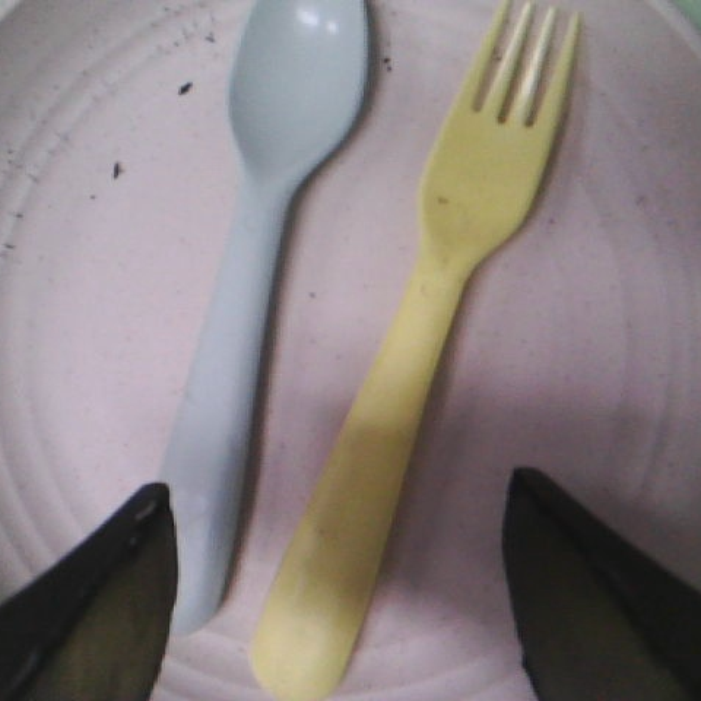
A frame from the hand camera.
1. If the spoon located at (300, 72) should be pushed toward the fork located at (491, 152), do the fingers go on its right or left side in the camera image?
Left.
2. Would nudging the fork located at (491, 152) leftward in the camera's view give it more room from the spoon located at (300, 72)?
No.
